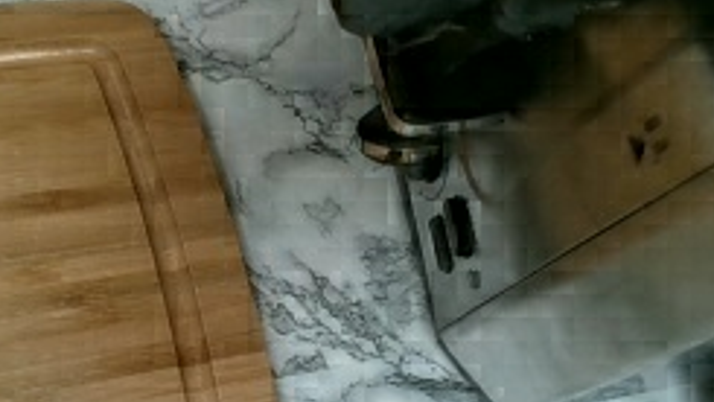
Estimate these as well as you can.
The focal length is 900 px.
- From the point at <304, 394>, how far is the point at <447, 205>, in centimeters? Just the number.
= 7.9
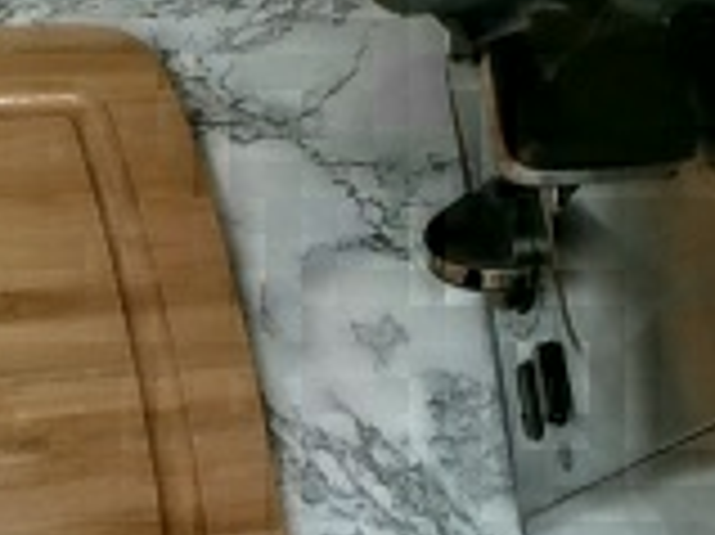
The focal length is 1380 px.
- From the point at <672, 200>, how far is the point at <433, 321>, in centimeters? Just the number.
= 12.3
